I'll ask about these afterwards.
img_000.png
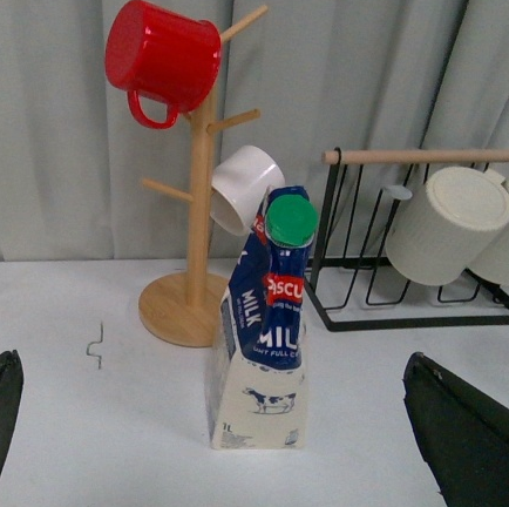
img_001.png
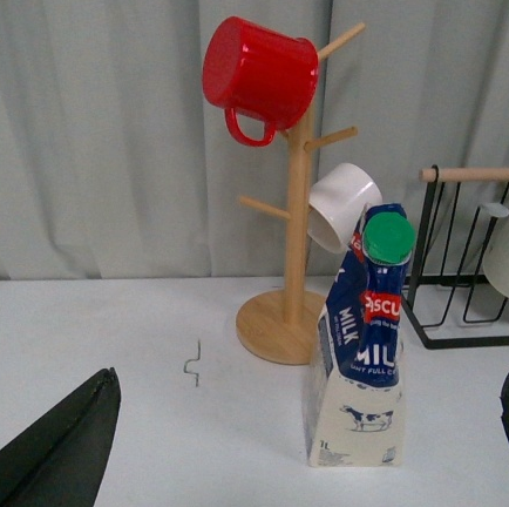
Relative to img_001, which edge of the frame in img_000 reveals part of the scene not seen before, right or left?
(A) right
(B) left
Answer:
A
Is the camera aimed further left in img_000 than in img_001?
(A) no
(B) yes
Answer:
A
